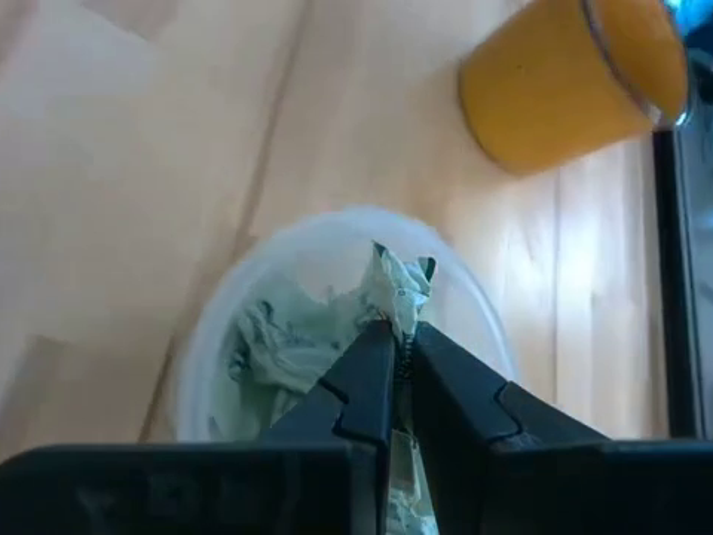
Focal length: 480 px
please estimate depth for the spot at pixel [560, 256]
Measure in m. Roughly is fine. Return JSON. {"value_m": 0.33}
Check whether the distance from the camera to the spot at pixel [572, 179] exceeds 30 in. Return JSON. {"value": false}
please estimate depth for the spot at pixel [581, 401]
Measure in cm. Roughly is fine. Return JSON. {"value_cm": 31}
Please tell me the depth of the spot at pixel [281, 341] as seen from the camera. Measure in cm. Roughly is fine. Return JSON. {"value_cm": 13}
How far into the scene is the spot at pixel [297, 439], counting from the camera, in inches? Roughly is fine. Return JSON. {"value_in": 2}
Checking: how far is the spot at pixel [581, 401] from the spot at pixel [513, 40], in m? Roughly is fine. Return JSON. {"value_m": 0.23}
